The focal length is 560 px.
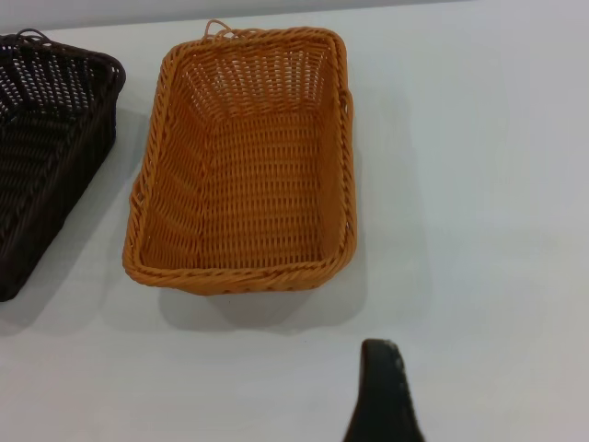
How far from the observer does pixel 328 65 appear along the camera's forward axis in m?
0.57

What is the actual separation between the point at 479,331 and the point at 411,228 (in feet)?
0.37

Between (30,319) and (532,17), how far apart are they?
0.64 meters

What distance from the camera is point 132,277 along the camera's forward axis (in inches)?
18.01

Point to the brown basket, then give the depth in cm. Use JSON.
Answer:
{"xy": [244, 161], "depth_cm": 60.0}

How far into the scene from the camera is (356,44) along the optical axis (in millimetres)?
678

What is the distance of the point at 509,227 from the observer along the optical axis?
1.721 ft

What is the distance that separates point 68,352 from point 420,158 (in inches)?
15.28

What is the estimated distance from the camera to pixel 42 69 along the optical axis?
63.3 centimetres

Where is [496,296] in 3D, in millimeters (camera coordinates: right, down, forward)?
(181, 62, 492)

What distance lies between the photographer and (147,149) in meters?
0.53

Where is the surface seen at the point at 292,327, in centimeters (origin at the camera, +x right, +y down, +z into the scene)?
(0.2, 9.1, 49.9)

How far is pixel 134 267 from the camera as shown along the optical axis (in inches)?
18.07

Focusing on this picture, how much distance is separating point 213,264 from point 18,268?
0.18 meters

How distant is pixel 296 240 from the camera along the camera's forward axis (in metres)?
0.54
